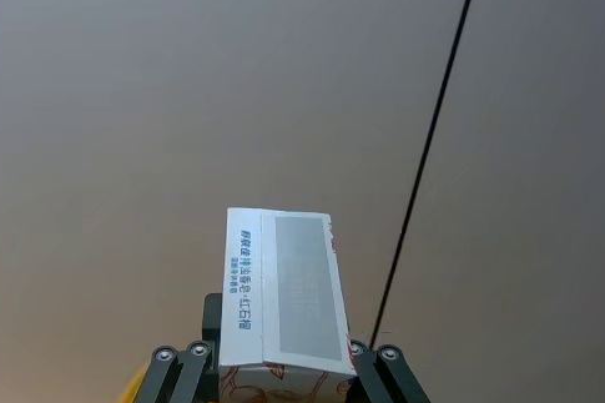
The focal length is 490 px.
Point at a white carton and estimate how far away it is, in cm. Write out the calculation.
Pixel: (285, 341)
Endpoints: (222, 312), (343, 308)
Apparent size = √((343 - 222)² + (312 - 308)²) = 121 px
Physical size ≈ 3.5 cm
Distance = focal length · physical size / apparent size = 490 · 3.5 / 121 = 14.2 cm
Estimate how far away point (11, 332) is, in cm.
44.7
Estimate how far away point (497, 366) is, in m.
0.408
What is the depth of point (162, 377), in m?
0.140
